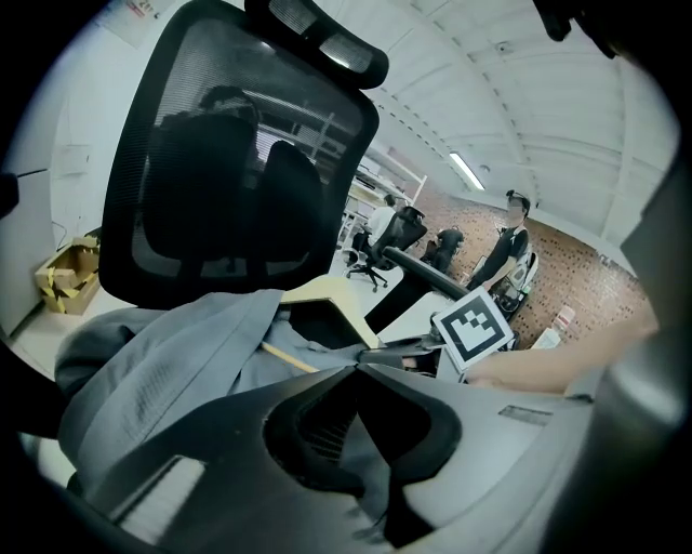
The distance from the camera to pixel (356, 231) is 230.3cm.
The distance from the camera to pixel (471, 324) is 14.7cm.
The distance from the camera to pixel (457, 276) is 337.9cm.
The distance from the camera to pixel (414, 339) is 23.2cm.
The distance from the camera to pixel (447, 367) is 15.1cm.
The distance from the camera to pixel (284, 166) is 25.2cm.
